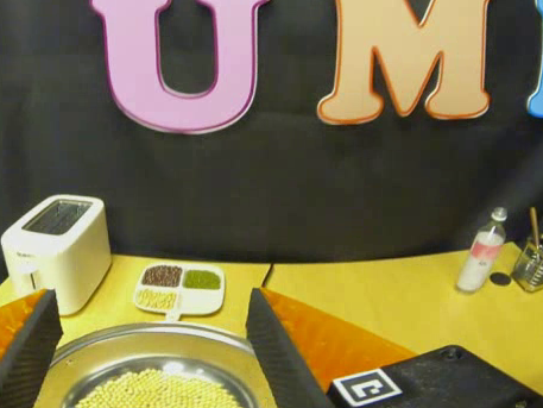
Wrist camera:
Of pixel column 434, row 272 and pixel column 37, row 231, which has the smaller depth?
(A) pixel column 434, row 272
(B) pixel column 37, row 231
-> B
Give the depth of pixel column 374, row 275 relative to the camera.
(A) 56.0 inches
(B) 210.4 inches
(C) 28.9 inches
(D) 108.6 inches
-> C
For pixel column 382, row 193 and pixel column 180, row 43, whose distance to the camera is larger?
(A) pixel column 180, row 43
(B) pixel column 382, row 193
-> B
